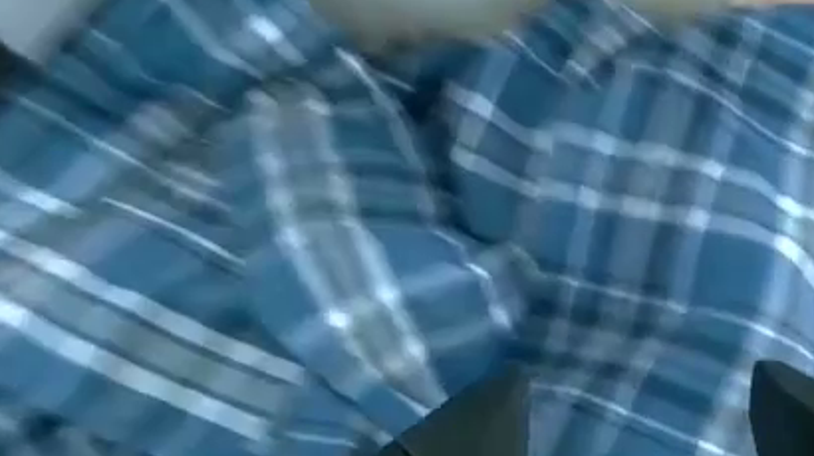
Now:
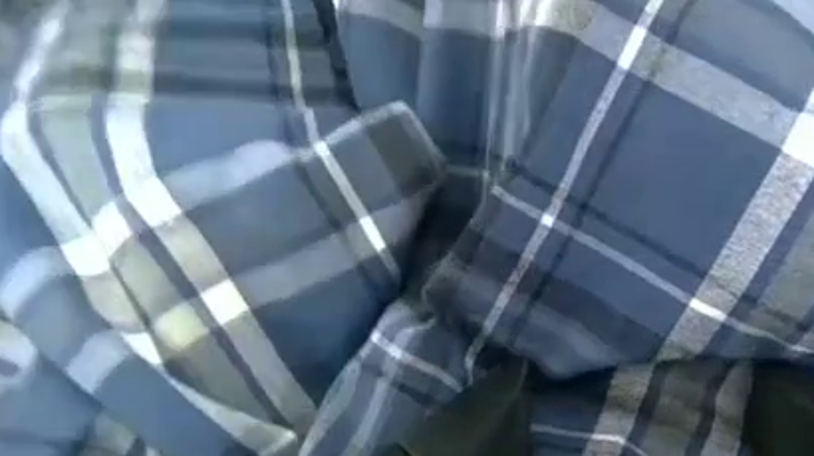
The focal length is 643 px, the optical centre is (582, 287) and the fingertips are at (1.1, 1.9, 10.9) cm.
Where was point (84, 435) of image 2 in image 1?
[342, 420]
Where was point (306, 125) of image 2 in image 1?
[461, 253]
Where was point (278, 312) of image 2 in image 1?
[446, 354]
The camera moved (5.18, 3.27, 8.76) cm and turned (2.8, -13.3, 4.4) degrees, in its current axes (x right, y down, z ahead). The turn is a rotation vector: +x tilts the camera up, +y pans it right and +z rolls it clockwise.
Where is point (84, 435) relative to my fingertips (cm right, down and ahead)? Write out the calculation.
Same point in image 1: (342, 420)
Lens distortion: small
With the camera's turn undone = (342, 420) rotated by (-2.8, 13.3, -4.4) degrees = (511, 457)
Disparity in x = 511 - 84 = 427 px
Pixels from centre = 511 - 582 = -71 px
Depth = (focal length * move right - pixels from centre * move ahead) / disparity = (643 * 5.18 - (-71) * 8.76) / 427 = (3330.74 - (-621.96)) / 427 = 3952.7 / 427 = 9.3 cm
Right of the camera = (x - centre x) * depth / focal length = (84 - 582) * 9.3 / 643 = -7.2 cm
Down from the camera = (y - centre y) * depth / focal length = (435 - 287) * 9.3 / 643 = 2.1 cm
Offset = (right, down, depth) - fingertips = (-7.2, 2.1, 9.3) - (1.1, 1.9, 10.9) = (-8.3, 0.2, -1.6) cm
Would the fingertips close on that exact spot? no
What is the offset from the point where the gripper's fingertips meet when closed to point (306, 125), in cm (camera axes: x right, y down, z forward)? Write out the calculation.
Same point in image 1: (461, 253)
Lens distortion: small
With the camera's turn undone = (461, 253) rotated by (-2.8, 13.3, -4.4) degrees = (611, 288)
Disparity in x = 611 - 306 = 305 px
Pixels from centre = 611 - 582 = 29 px
Depth = (focal length * move right - pixels from centre * move ahead) / disparity = (643 * 5.18 - 29 * 8.76) / 305 = (3330.74 - 254.04) / 305 = 3076.7 / 305 = 10.1 cm
Right of the camera = (x - centre x) * depth / focal length = (306 - 582) * 10.1 / 643 = -4.3 cm
Down from the camera = (y - centre y) * depth / focal length = (125 - 287) * 10.1 / 643 = -2.5 cm
Offset = (right, down, depth) - fingertips = (-4.3, -2.5, 10.1) - (1.1, 1.9, 10.9) = (-5.4, -4.4, -0.8) cm
Would the fingertips close on that exact spot? no
